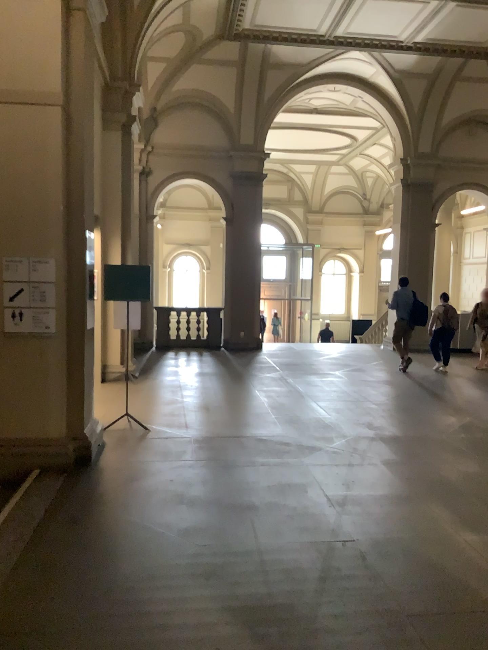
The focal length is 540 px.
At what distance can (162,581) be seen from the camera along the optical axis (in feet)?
9.68

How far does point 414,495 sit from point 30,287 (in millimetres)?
3601

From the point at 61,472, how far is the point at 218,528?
168 centimetres

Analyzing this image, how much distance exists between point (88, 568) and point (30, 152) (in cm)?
335

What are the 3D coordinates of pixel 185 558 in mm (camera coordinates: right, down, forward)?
(-338, 1418, 3203)

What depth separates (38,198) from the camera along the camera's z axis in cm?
462

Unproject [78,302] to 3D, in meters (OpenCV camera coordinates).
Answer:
(-1.46, -0.14, 4.84)

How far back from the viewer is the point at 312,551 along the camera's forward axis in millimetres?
3342

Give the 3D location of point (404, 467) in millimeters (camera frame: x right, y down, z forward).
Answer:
(1446, 1341, 4883)

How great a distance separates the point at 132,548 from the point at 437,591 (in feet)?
5.79

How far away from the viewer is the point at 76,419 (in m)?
4.90

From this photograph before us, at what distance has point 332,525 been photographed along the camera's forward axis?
146 inches

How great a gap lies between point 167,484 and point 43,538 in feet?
3.69

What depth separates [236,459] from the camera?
196 inches

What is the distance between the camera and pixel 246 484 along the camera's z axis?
4379mm

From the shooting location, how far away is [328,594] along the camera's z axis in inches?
114

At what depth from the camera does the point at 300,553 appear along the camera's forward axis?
331 cm
